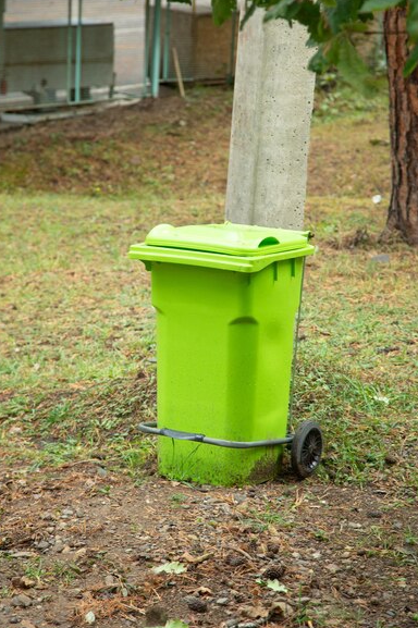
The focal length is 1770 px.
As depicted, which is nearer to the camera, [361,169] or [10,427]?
[10,427]

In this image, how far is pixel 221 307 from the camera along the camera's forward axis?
7.42 metres

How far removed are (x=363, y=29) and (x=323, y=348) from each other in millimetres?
6390

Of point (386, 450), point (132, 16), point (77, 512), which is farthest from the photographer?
point (132, 16)

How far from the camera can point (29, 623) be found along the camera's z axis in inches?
228

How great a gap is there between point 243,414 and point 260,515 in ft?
1.91

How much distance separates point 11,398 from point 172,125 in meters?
18.5

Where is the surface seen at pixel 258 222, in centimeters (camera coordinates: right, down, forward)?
(27, -50, 969)

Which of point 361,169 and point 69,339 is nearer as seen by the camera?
point 69,339

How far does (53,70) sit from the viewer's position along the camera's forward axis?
27.0 meters

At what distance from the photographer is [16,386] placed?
436 inches

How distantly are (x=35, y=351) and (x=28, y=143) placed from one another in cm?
1377

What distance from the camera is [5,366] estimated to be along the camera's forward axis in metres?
11.8

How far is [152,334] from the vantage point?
12.0 metres

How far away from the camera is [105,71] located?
28845 millimetres

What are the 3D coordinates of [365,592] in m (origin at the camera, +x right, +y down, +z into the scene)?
(0.55, 0.98, 6.22)

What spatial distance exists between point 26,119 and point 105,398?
57.3 ft

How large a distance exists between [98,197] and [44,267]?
674cm

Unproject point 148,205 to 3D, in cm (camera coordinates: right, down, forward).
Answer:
(-74, -133, 2159)

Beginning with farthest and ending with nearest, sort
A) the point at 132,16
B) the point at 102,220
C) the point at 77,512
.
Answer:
the point at 132,16, the point at 102,220, the point at 77,512

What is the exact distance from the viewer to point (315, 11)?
175 inches

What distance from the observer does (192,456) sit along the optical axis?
7843 mm

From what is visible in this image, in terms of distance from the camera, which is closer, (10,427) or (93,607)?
(93,607)
